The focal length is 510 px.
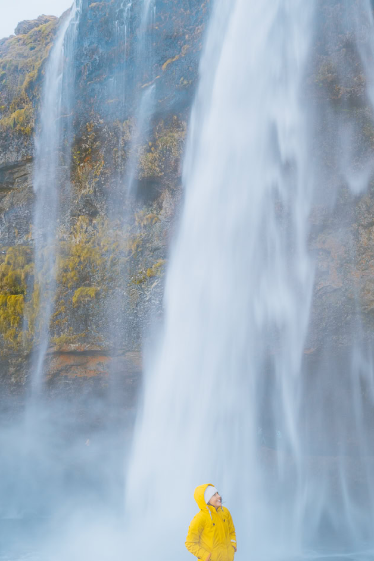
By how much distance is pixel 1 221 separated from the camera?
19.5 m

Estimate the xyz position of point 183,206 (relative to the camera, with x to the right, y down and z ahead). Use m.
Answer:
(-0.11, -2.31, 16.28)

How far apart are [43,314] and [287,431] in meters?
9.73

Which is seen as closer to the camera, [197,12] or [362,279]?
[362,279]

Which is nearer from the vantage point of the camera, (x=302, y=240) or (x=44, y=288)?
(x=302, y=240)

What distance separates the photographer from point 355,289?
1420 cm

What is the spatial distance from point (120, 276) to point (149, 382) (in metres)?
3.55

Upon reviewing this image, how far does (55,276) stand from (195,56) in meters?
8.49

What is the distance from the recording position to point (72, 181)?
18.3 meters

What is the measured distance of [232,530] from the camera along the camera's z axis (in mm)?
5248

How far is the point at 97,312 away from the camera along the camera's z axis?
16.7 metres

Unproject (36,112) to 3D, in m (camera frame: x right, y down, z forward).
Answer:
(-5.42, -6.00, 19.19)

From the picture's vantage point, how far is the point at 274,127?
15.4 m

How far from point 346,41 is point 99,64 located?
825 centimetres

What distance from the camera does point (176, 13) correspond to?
1725 cm

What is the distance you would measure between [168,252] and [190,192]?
200 centimetres

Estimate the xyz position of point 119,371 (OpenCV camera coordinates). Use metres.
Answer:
(-2.30, 3.12, 17.23)

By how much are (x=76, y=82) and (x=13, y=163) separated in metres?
3.71

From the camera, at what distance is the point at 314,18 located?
14896mm

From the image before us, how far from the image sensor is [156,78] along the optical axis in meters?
17.0

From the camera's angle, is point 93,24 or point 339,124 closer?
point 339,124
